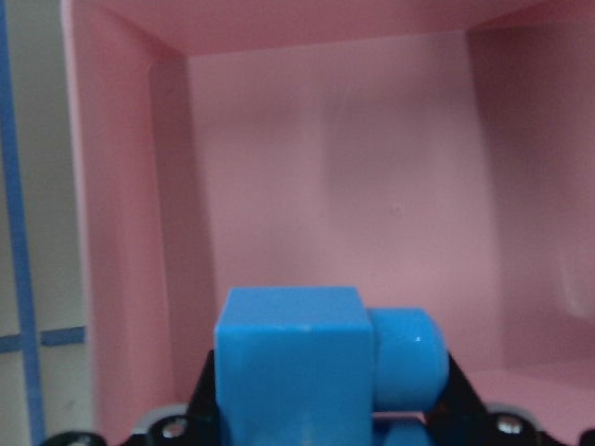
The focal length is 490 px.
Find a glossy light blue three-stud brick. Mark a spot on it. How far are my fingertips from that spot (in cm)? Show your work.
Where the fingertips would meet: at (333, 369), depth ~ 16.0 cm
Glossy light blue three-stud brick: at (294, 387), depth ~ 11.2 cm
Ahead = object depth - fingertip depth = 11.2 - 16.0 = -4.8 cm
Right of the fingertips ~ -1.3 cm
Down from the fingertips ~ -1.3 cm
Distance = sqrt(ahead**2 + right**2 + down**2) = sqrt((-4.8)**2 + (-1.3)**2 + (-1.3)**2) = 5.1 cm
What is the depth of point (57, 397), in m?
0.310
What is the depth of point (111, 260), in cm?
23.0
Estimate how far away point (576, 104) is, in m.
0.323
